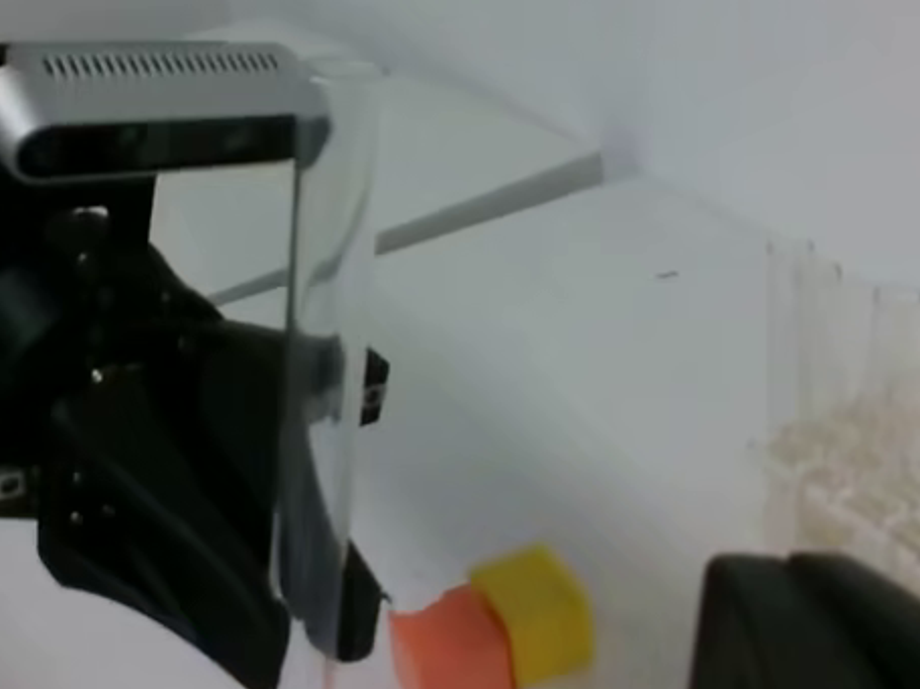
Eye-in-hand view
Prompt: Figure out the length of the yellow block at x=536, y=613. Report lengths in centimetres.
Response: 5 centimetres or so.

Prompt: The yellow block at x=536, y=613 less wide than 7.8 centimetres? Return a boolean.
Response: true

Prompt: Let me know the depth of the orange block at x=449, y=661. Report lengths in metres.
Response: The camera is 0.46 metres from the orange block at x=449, y=661.

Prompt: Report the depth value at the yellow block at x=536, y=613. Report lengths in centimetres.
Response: Approximately 47 centimetres.

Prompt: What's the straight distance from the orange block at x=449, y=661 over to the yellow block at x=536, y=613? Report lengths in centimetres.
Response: Somewhere around 4 centimetres.

